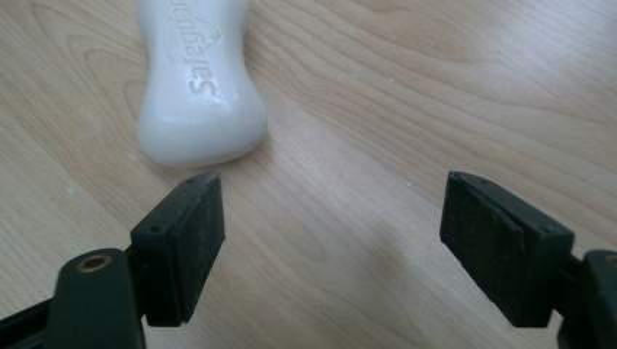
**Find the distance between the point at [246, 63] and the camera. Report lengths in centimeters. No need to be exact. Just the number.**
16

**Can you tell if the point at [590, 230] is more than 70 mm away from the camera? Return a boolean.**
True

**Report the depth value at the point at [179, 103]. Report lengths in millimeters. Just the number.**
117

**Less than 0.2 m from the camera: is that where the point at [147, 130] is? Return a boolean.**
True

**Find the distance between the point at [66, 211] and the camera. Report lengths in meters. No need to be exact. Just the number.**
0.13

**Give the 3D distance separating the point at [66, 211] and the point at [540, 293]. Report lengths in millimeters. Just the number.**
165

